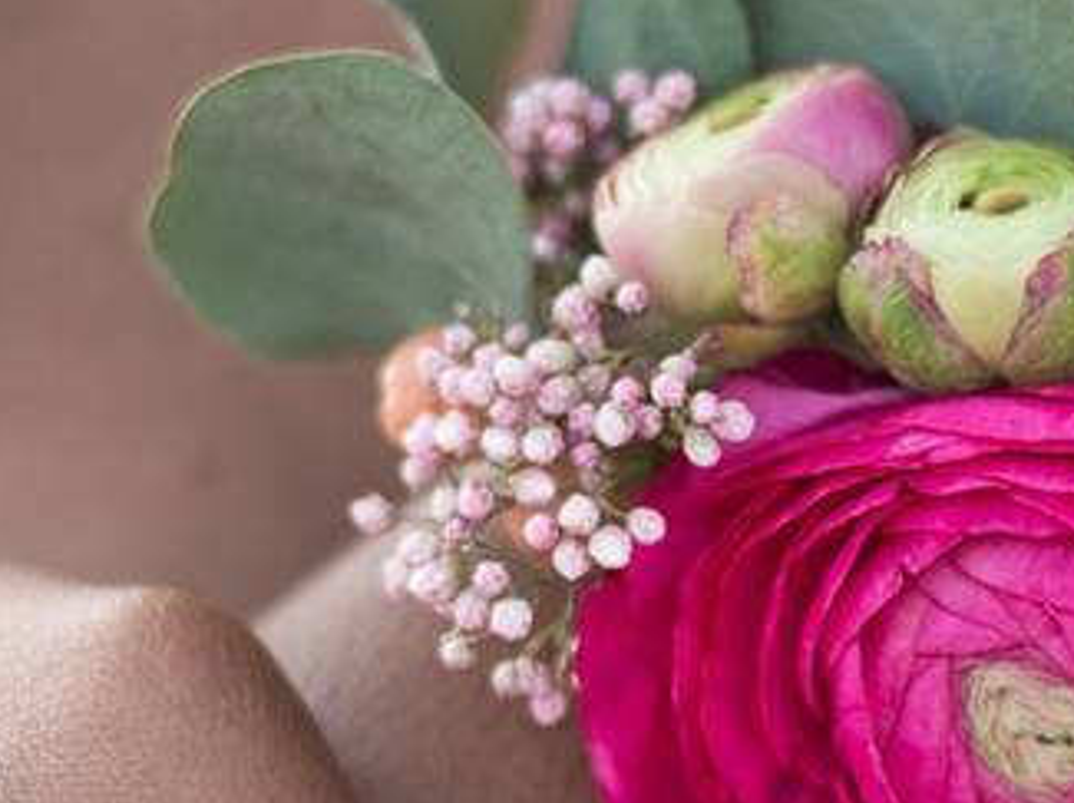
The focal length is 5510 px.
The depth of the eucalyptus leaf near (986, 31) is 14.4 in.
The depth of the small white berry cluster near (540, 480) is 13.9 in.
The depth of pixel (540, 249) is 14.6 in.
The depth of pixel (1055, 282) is 13.7 in.
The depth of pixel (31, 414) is 18.8 in.
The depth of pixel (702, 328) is 14.1 in.
